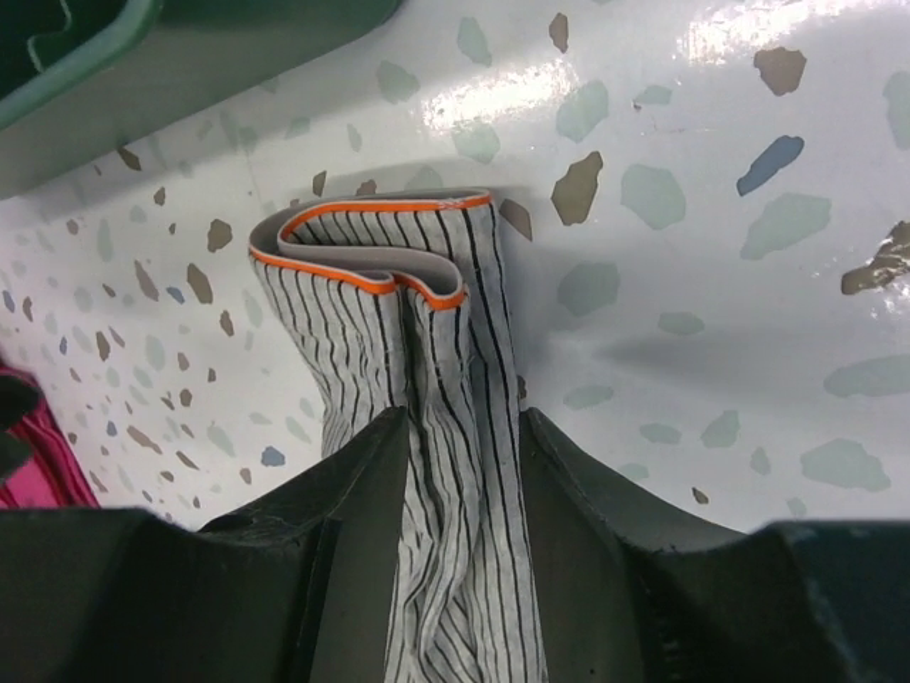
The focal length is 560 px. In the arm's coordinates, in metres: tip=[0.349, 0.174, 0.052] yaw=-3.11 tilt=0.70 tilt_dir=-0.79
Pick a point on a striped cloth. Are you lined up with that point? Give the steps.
Striped cloth: pixel (384, 285)
Spot straight below the gripper: (508, 377)
Offset right in the picture ≈ -0.020 m
Offset up in the picture ≈ 0.035 m
Picture right, in the arm's axes = (cos(yaw), sin(yaw)) = (cos(-3.11), sin(-3.11)) = (-1.000, -0.032)
Picture up, in the arm's axes = (-sin(yaw), cos(yaw)) = (0.032, -1.000)
Move = offset right × picture right + offset up × picture up = -0.020 × (-1.000, -0.032) + 0.035 × (0.032, -1.000) = (0.021, -0.034) m
New position = tip + move = (0.349, 0.174) + (0.021, -0.034) = (0.370, 0.140) m
Length of the move = √(0.021² + (-0.034)²) = 0.040 m
Lined up (within 0.02 m)? 0.040 ≥ 0.02, so no
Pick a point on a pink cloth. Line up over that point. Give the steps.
Pink cloth: pixel (49, 480)
Spot straight below the gripper: (508, 377)
Offset right in the picture ≈ -0.351 m
Offset up in the picture ≈ -0.157 m
Picture right, in the arm's axes = (cos(yaw), sin(yaw)) = (cos(-3.11), sin(-3.11)) = (-1.000, -0.032)
Picture up, in the arm's axes = (-sin(yaw), cos(yaw)) = (0.032, -1.000)
Move = offset right × picture right + offset up × picture up = -0.351 × (-1.000, -0.032) + (-0.157) × (0.032, -1.000) = (0.346, 0.168) m
New position = tip + move = (0.349, 0.174) + (0.346, 0.168) = (0.695, 0.342) m
Length of the move = √(0.346² + 0.168²) = 0.385 m
Lined up before the move (within 0.02 m)? 0.385 ≥ 0.02, so no
